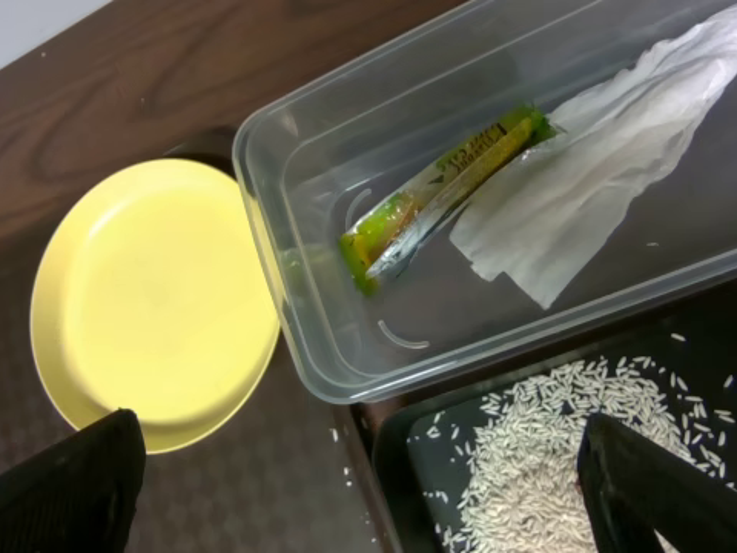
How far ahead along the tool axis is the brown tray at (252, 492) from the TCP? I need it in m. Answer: That'd be 0.142 metres.
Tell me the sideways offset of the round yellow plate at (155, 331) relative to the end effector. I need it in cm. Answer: Roughly 13.3 centimetres left for the round yellow plate at (155, 331).
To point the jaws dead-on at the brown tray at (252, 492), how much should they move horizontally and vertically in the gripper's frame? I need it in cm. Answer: The alignment correction needed for the brown tray at (252, 492) in gripper coordinates is 6.1 centimetres left and 16.9 centimetres down.
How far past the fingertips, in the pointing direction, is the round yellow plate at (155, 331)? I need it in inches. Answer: Estimated 8.3 inches.
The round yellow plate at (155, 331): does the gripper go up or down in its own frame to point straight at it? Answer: For pointing at the round yellow plate at (155, 331), the required vertical shift in the gripper's frame is down.
